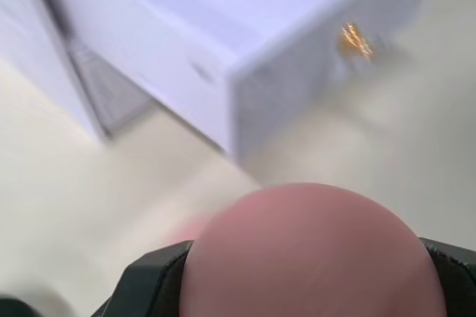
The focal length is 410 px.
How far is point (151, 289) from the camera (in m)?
0.07
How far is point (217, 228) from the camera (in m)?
0.09
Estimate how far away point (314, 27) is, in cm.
16.3
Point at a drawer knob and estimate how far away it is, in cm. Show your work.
Position in the image: (352, 45)
Opposite edges: (340, 38), (370, 42)
Size in the image = sqrt((370 - 340)^2 + (42 - 38)^2) = 30 px
Physical size ≈ 1.4 cm
Depth = focal length * physical size / size in the image = 410 * 1.4 / 30 = 19.1 cm
